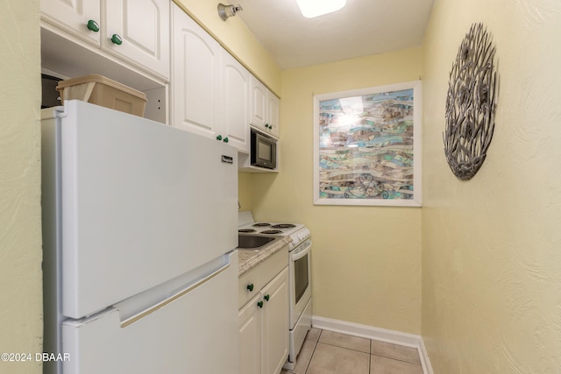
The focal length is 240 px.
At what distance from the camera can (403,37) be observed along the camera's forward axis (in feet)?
6.33

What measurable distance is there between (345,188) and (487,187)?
149 cm

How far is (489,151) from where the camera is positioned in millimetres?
762

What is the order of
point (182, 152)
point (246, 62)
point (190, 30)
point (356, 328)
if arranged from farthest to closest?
point (356, 328) → point (246, 62) → point (190, 30) → point (182, 152)

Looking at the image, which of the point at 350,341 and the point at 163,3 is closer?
the point at 163,3

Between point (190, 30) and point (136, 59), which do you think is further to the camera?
point (190, 30)

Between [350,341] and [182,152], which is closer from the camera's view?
[182,152]

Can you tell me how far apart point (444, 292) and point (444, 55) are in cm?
127

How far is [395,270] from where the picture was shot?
211 cm

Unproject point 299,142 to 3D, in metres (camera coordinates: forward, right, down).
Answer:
(2.42, 0.19, -0.45)

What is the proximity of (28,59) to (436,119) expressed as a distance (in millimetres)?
1776

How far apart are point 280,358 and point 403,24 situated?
8.22 ft

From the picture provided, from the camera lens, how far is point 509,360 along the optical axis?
646mm

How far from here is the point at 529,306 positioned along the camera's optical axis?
57cm

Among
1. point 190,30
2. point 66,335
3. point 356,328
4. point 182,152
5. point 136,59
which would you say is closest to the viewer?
point 66,335

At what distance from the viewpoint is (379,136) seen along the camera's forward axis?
2154 mm

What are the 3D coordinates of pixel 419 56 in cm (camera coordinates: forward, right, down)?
(206, 118, -111)

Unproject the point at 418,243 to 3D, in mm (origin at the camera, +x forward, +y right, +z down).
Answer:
(2055, 1171, 476)

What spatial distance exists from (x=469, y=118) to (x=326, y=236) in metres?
1.62

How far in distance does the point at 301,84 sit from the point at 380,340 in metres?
2.48

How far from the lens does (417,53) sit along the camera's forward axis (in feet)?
6.76

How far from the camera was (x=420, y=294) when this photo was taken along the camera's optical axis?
204cm

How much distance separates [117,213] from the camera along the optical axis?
549mm
